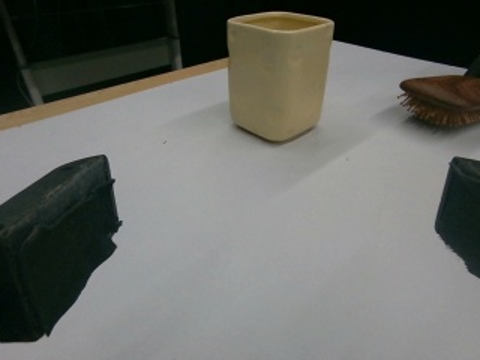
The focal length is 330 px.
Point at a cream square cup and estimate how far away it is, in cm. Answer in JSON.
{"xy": [278, 41], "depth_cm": 27.5}
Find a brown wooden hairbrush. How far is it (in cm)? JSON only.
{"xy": [450, 101], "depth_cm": 34.3}
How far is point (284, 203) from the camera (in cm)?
26.3
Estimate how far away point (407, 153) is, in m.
0.33
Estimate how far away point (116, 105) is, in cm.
41.6
